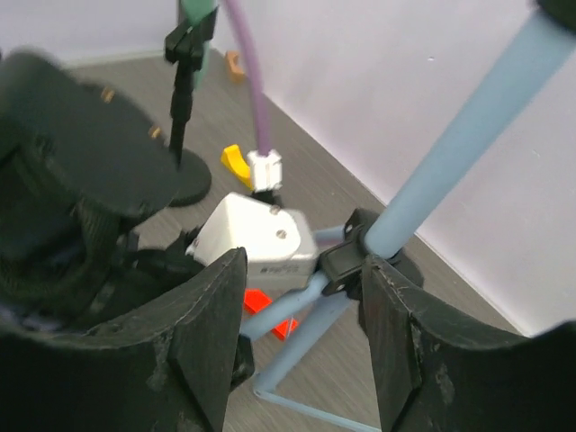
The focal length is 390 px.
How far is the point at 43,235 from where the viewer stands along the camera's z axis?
144 millimetres

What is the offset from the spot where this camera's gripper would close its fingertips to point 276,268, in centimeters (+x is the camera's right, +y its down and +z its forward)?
(-1.1, 1.0, 5.1)

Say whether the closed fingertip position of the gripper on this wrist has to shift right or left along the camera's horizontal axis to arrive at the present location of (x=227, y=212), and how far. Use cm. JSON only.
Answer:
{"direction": "left", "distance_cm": 3.7}

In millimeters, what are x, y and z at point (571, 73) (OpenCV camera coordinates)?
(339, -171, 442)

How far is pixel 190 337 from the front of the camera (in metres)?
0.082

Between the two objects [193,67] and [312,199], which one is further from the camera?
[312,199]

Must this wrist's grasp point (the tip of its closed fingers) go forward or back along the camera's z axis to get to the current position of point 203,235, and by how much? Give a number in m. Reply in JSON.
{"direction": "forward", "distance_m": 0.078}

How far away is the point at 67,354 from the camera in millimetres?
45

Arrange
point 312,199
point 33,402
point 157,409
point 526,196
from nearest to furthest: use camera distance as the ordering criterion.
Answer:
1. point 33,402
2. point 157,409
3. point 526,196
4. point 312,199

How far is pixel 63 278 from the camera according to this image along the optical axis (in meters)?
0.176

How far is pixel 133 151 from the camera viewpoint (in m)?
0.148

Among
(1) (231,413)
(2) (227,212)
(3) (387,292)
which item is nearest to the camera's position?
(3) (387,292)

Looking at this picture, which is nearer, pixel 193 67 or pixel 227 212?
pixel 227 212

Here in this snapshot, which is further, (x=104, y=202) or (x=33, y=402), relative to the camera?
(x=104, y=202)

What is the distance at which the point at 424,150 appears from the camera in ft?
1.994

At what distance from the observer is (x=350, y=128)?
688mm

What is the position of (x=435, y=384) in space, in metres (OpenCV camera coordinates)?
(0.024, 0.028, 0.062)

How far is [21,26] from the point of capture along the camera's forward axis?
0.635 m

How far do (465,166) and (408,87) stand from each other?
47.4cm

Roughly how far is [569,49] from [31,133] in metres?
0.169

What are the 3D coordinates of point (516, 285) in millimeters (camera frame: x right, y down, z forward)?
(357, 109, 586)

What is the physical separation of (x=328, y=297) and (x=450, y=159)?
0.368 ft

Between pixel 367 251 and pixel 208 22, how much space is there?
330 mm

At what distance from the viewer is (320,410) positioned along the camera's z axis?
42.0cm

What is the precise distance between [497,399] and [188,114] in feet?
1.564

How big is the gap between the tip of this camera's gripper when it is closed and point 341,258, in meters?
0.065

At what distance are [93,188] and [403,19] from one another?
0.557 metres
